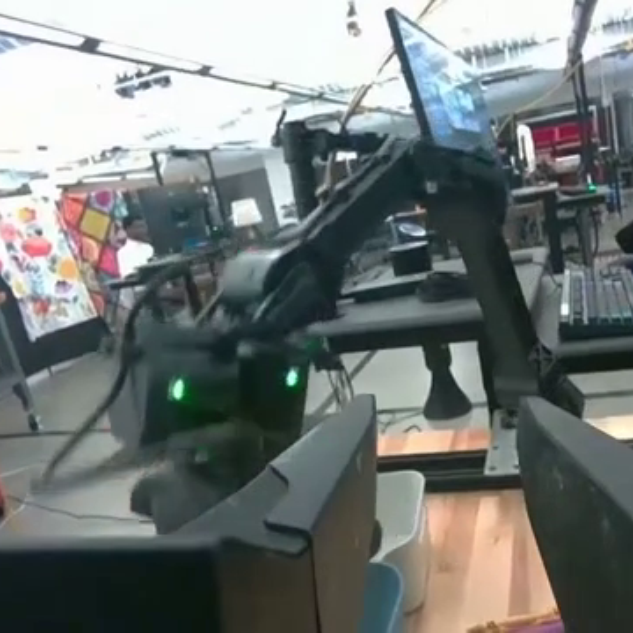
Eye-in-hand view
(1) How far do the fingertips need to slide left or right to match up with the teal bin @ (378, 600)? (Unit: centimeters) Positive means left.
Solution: 2.7
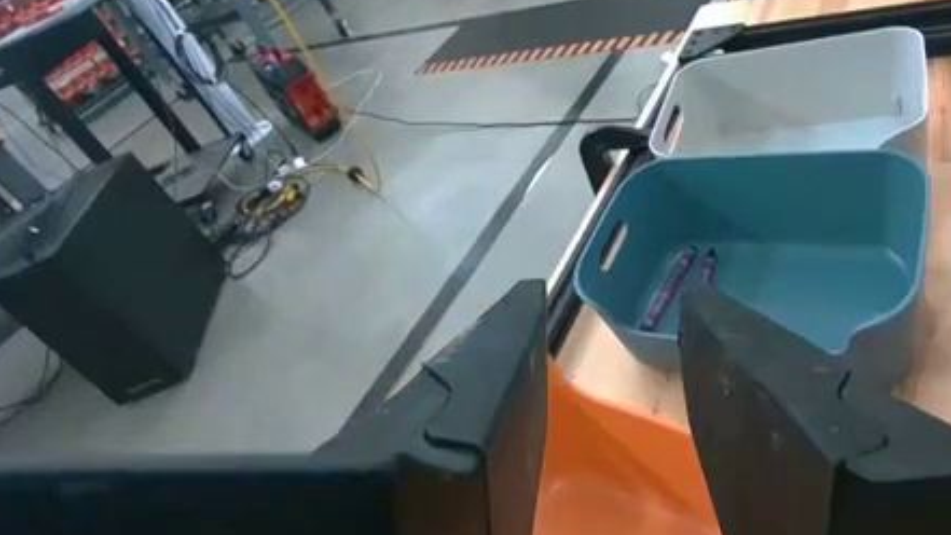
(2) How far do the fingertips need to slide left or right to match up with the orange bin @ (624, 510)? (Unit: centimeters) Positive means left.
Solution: -3.0
